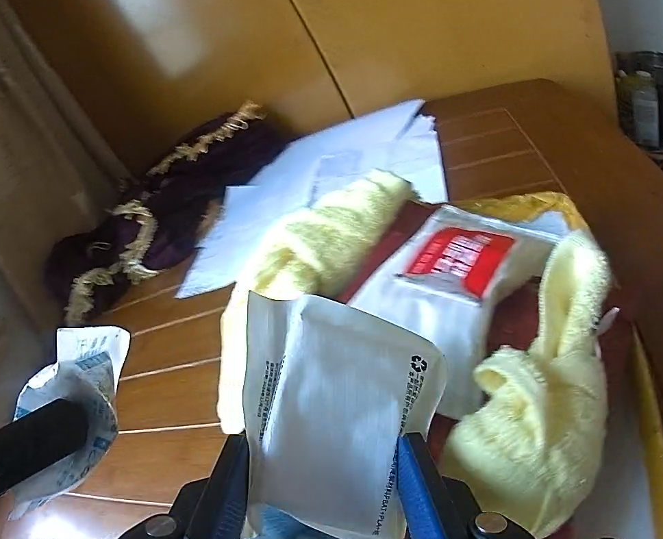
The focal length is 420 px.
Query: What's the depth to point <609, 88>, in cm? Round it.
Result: ~52cm
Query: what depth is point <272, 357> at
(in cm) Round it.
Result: ~13cm
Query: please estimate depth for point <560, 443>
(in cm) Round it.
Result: ~10cm
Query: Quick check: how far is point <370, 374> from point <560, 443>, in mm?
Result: ~61mm
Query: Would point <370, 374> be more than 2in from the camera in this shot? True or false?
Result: True
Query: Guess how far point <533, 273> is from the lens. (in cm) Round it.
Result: ~18cm
